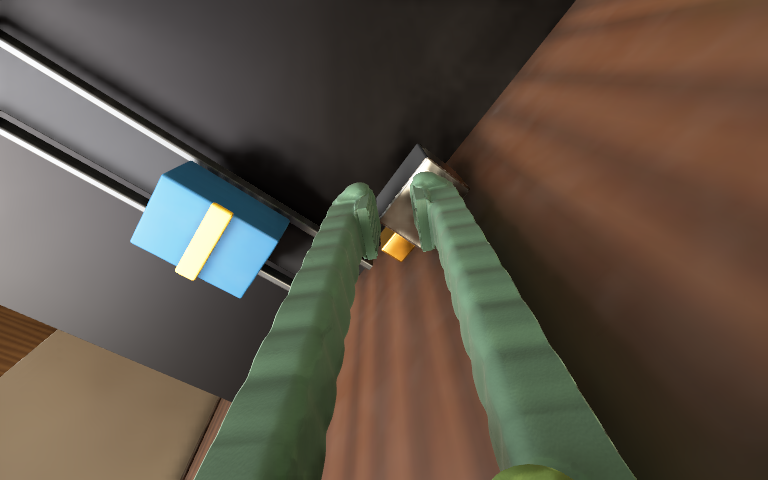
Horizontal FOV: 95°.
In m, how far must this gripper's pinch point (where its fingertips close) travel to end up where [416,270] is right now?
0.044

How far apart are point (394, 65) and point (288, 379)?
0.256 metres

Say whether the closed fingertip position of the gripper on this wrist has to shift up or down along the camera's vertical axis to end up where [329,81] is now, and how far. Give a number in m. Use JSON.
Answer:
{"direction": "up", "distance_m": 0.106}

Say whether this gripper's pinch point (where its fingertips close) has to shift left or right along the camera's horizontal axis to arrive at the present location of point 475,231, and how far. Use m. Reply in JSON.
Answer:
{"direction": "right", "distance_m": 0.031}

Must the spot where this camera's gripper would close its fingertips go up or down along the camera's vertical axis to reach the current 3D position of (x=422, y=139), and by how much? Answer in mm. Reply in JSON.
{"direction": "up", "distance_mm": 66}

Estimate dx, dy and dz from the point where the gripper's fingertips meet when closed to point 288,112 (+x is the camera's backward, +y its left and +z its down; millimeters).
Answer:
(-56, 85, -84)

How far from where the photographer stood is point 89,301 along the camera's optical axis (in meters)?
0.359

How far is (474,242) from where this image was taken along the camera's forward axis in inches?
5.57

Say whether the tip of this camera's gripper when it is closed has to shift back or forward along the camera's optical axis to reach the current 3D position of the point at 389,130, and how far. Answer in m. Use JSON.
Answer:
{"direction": "forward", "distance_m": 0.065}

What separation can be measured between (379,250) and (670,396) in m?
0.265

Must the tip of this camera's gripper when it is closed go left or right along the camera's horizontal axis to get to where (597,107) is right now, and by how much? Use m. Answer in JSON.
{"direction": "right", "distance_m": 0.094}

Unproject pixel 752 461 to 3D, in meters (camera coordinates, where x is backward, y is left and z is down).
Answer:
(-0.066, -0.069, 0.042)

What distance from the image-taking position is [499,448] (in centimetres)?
7.9

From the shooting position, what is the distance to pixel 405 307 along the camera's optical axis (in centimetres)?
22.4

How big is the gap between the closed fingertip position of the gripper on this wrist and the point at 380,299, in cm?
7.4

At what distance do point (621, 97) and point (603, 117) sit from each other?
1.0cm

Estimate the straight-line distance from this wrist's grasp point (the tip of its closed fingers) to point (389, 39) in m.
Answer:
0.138

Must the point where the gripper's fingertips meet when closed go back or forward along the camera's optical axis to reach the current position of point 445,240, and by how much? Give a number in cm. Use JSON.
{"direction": "back", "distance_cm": 8.4}

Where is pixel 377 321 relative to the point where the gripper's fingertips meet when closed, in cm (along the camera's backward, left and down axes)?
(-1.7, 1.2, 7.7)

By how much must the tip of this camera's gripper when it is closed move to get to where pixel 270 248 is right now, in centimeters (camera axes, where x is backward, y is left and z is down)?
(-3.4, 9.3, 2.6)
